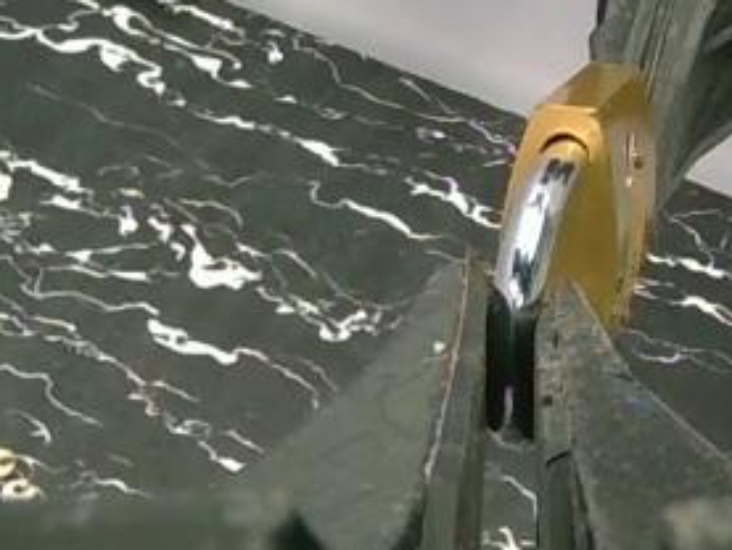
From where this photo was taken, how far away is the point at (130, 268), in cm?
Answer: 67cm
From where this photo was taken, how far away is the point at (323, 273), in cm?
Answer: 69cm
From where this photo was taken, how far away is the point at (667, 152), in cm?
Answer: 21cm
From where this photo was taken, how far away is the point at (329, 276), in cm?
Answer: 69cm
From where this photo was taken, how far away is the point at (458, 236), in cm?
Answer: 73cm
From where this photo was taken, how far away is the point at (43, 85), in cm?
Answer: 76cm
